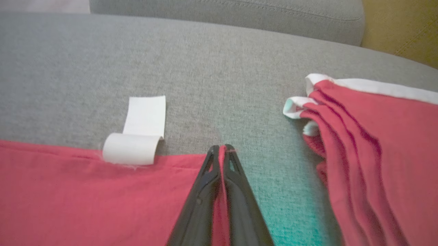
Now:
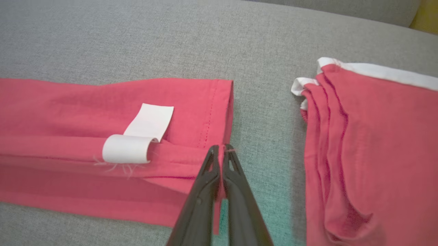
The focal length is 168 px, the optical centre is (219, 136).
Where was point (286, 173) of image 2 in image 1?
[303, 224]
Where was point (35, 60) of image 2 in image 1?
out of view
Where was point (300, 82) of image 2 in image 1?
[295, 102]
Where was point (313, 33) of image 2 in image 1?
[290, 53]
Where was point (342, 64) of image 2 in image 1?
[334, 80]
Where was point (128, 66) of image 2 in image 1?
[61, 92]
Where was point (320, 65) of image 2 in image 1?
[312, 82]
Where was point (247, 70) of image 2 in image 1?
[227, 92]
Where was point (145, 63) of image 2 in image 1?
[87, 88]
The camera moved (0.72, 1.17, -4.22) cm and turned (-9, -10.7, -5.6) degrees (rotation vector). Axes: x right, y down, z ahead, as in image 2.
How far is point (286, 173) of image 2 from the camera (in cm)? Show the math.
In image 1: (303, 224)
Lens distortion: small
With the camera's turn undone = (303, 224) rotated by (9, 10.7, 5.6) degrees = (330, 210)
Shift in x = 330 − 286 = 44 px
Pixels from centre = 330 − 219 = 111 px
Depth = (focal length × move right − pixels from centre × move ahead) / shift = (168 × 0.72 − 111 × (-4.22)) / 44 = (120.96 − (-468.42)) / 44 = 589.38 / 44 = 13.4 cm
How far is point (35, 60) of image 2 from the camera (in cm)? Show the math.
In image 1: out of view, so can't triangulate
Depth by eye ≈ 18.5 cm
